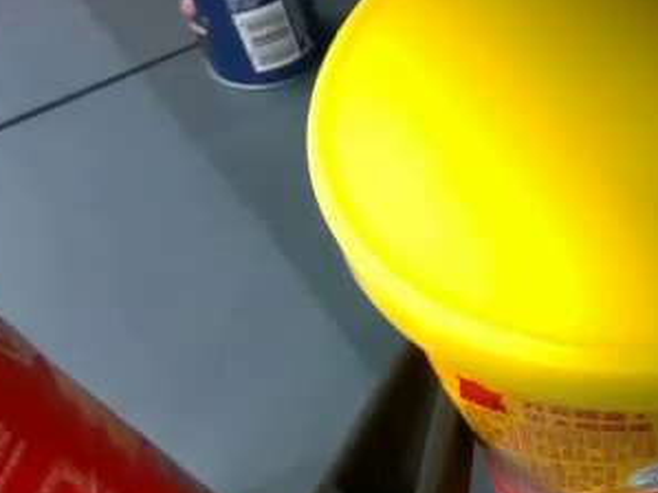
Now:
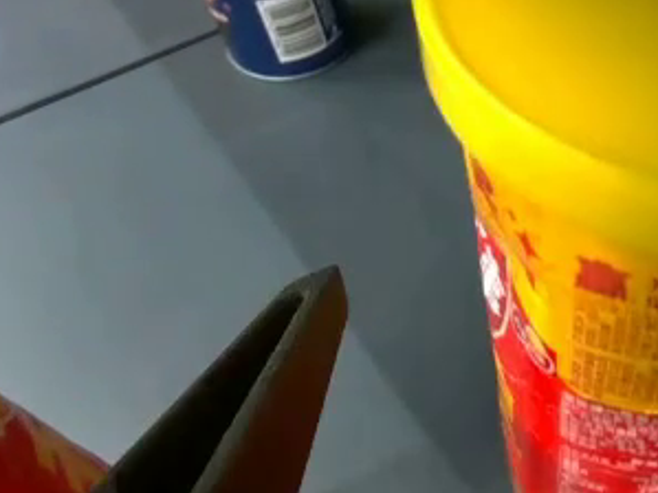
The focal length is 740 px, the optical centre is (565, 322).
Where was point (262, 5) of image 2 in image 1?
[239, 18]
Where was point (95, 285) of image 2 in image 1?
[86, 279]
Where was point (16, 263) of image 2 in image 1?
[10, 261]
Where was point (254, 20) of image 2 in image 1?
[231, 33]
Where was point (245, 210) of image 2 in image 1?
[226, 208]
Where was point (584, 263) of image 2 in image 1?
moved
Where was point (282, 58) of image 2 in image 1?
[258, 67]
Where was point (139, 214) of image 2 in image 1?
[126, 214]
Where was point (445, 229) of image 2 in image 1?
hidden
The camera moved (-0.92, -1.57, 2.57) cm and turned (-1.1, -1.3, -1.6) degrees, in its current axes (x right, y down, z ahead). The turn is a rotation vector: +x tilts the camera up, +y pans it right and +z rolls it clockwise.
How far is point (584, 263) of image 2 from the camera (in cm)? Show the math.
Same point in image 1: it moved, so can't triangulate
Depth by eye ≈ 8.3 cm
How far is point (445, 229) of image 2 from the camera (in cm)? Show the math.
Same point in image 1: hidden, so can't triangulate
Depth by eye ≈ 33.9 cm
